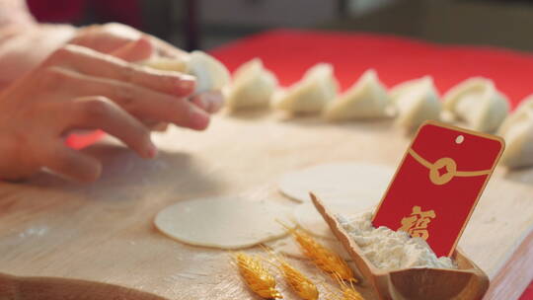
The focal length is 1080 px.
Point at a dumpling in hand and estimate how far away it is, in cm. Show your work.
Position in the image: (195, 68)
Edge pixels: (139, 62), (230, 78)
Span in pixels = sqrt((230 - 139)**2 + (78 - 62)**2) = 92 px
Physical span ~ 6.7 cm
Depth = focal length * physical span / span in pixels = 1080 * 6.7 / 92 = 78.7 cm
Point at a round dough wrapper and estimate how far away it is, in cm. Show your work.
Position in the image: (224, 222)
Edge pixels: (154, 222), (292, 222)
Span in pixels = 292 - 154 = 138 px
Physical span ~ 8.7 cm
Depth = focal length * physical span / span in pixels = 1080 * 8.7 / 138 = 68.1 cm
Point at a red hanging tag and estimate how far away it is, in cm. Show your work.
Position in the image: (439, 184)
Edge pixels: (407, 231), (474, 131)
Span in pixels = sqrt((474 - 407)**2 + (231 - 131)**2) = 120 px
Physical span ~ 6.7 cm
Depth = focal length * physical span / span in pixels = 1080 * 6.7 / 120 = 60.3 cm
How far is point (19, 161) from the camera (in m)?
0.74
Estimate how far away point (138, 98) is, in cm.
73.3
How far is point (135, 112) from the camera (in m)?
0.74
